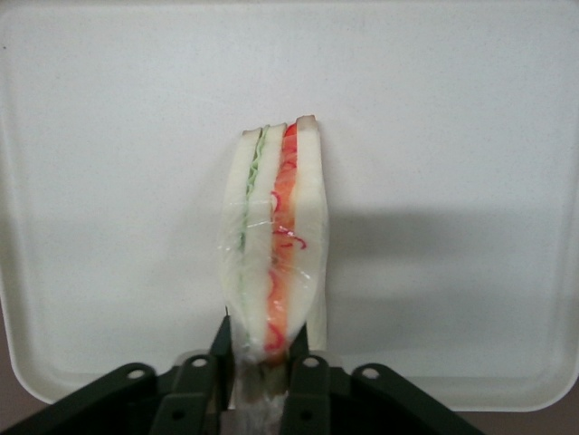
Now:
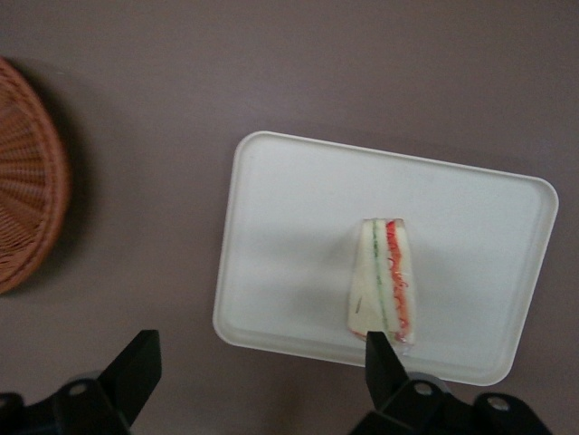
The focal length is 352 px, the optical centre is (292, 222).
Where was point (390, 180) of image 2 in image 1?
[279, 44]
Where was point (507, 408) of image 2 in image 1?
on the gripper
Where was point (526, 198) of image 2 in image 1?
[561, 26]
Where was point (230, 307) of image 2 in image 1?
[48, 339]
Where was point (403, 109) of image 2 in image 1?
out of view
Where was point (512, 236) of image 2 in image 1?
[543, 115]
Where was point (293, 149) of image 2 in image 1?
[78, 15]
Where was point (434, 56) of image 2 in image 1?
out of view
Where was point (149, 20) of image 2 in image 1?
out of view
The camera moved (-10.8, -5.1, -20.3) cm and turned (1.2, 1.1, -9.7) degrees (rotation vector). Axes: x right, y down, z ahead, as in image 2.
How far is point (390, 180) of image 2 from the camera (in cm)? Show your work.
Same point in image 1: (279, 44)
Lens distortion: small
With the camera's turn undone = (279, 44) rotated by (-1.2, -1.1, 9.7) degrees = (302, 53)
Disparity in y = 53 - 180 = -127 px
Pixels from centre = 53 - 222 = -169 px
Depth = (focal length * move down - pixels from centre * move ahead) / disparity = (352 * (-5.1) - (-169) * (-20.3)) / (-127) = (-1795.2 - 3430.7) / (-127) = -5225.9 / (-127) = 41.1 cm
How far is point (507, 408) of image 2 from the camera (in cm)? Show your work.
Same point in image 1: it moves with the camera, so can't triangulate
Estimated depth ≈ 9.2 cm
